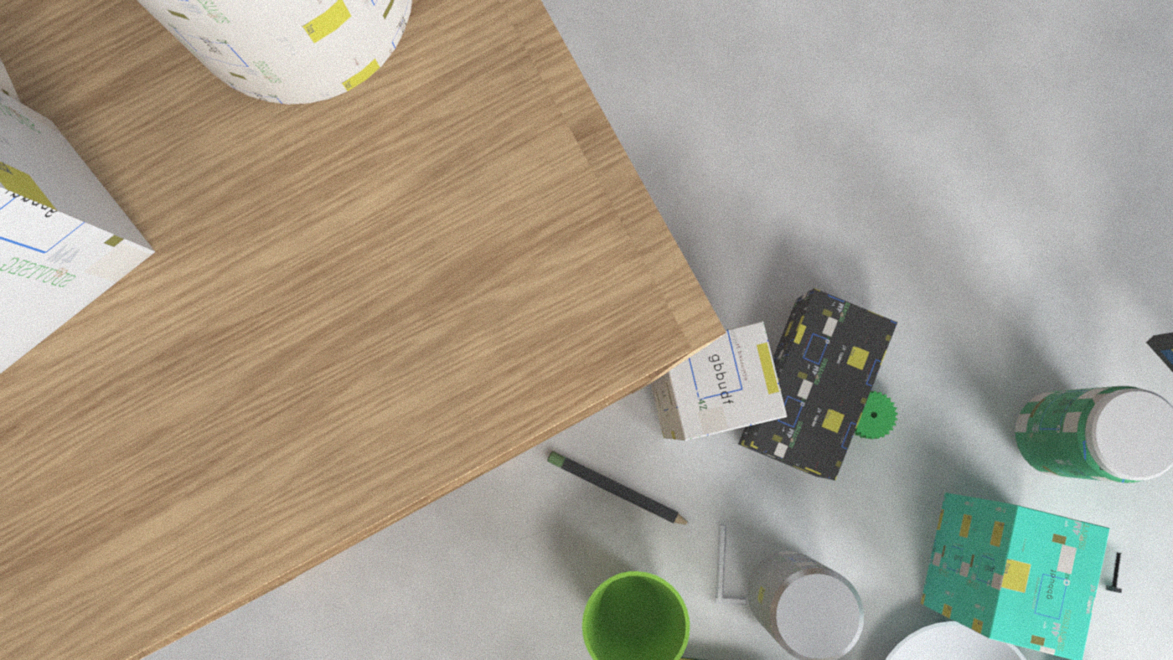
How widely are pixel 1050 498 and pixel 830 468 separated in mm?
208

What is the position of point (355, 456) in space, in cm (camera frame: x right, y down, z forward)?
(-8.3, 4.6, 43.1)

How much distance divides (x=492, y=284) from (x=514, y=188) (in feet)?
0.119

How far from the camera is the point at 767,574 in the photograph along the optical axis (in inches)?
35.45

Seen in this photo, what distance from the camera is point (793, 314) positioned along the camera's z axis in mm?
958

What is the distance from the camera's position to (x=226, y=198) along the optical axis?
1.440ft

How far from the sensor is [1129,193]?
986mm

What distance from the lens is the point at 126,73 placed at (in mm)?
443

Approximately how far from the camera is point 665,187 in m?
0.985

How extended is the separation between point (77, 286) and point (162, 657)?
2.053ft

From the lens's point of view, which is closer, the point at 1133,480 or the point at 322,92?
the point at 322,92

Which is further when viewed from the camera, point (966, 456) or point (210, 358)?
point (966, 456)

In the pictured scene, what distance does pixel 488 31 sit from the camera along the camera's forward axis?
0.444m

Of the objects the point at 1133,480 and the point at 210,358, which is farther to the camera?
the point at 1133,480

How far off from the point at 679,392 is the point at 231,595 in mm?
392

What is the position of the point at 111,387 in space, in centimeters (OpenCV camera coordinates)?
(-17.1, 2.1, 43.3)

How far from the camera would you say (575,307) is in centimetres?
43.6
